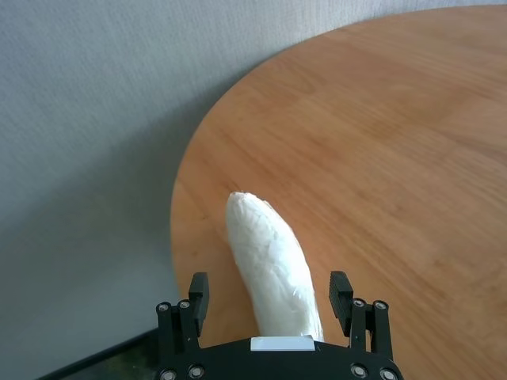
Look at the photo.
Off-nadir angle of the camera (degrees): 41
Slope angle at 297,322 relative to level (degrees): 19
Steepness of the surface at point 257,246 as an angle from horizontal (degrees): 11
